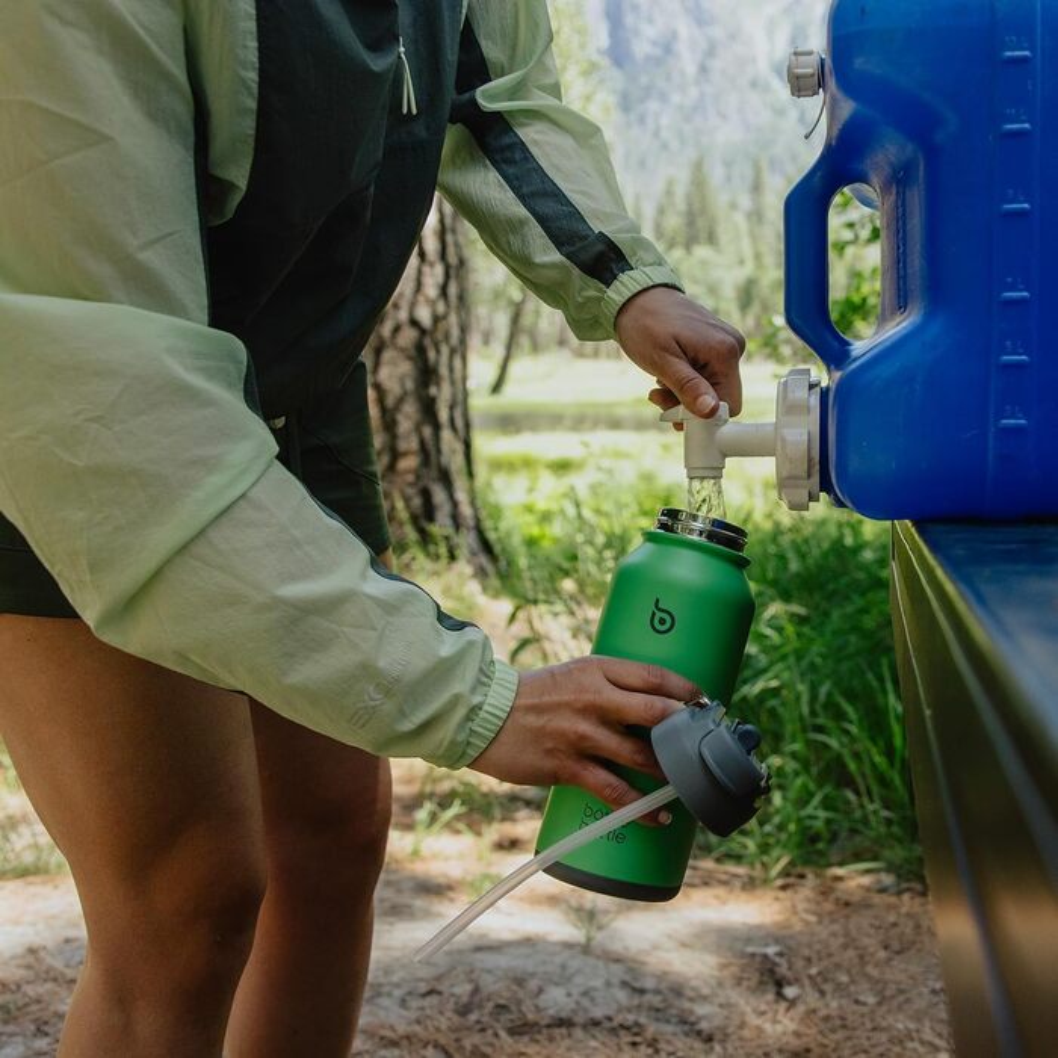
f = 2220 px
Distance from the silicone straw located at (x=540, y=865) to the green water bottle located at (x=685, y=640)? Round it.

0.2 m

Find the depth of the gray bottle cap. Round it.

1.4 m

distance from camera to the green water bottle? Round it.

1.5 m

